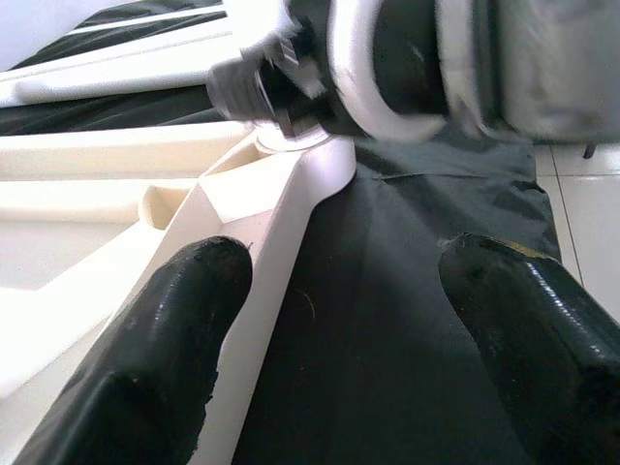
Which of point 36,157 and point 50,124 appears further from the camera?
point 50,124

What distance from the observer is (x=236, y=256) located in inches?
3.53

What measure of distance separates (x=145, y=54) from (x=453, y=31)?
33.5 cm

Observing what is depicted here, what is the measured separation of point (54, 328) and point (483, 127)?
181mm

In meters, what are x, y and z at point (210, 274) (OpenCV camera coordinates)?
(-0.021, 0.008, 0.078)

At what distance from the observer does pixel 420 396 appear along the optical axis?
5.39 inches

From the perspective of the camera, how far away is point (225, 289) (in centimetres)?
8.3

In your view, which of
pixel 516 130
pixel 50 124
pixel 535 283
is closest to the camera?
pixel 535 283

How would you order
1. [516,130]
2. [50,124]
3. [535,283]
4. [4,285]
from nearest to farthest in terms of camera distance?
[535,283] < [516,130] < [4,285] < [50,124]

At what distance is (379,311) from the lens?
165 mm

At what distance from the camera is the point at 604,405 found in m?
0.055

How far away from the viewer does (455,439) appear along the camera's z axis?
0.124m

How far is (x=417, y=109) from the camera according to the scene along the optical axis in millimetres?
114

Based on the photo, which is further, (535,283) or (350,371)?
(350,371)

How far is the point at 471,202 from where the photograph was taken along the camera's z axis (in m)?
0.195

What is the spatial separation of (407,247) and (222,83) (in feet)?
0.354

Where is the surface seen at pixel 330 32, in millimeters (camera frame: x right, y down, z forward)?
(5, -54, 106)

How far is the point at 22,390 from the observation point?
0.157 m

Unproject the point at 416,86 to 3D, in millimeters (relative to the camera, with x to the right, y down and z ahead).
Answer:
(28, -39, 106)

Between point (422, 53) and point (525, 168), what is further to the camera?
point (525, 168)

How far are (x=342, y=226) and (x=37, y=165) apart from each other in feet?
0.702

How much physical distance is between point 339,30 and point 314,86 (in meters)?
0.024
